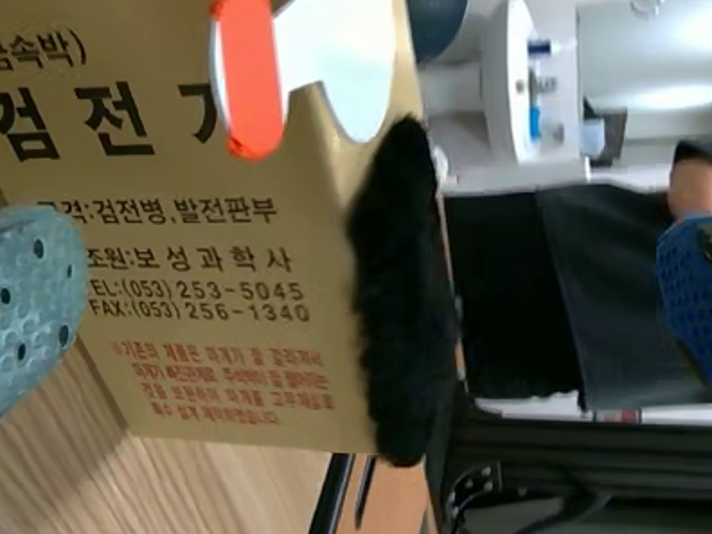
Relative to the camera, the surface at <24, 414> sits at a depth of 22 centimetres.
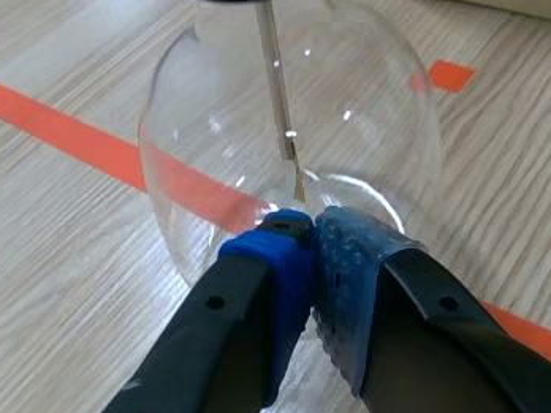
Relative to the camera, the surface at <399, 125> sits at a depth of 17 centimetres.
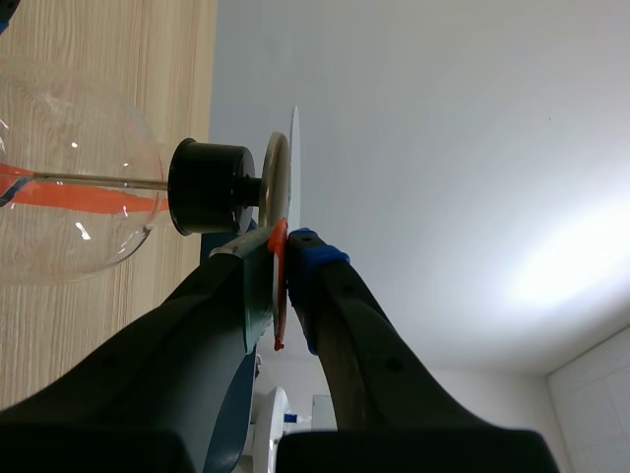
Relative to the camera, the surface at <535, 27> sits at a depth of 92 centimetres.
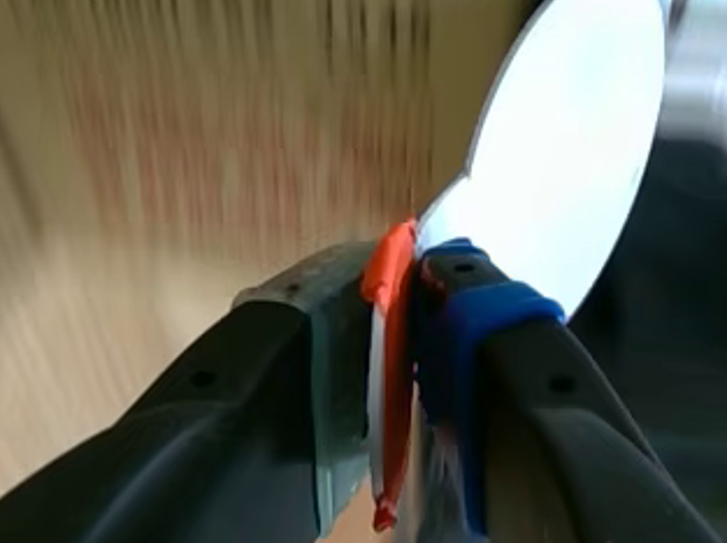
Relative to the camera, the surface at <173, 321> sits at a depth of 26 centimetres.
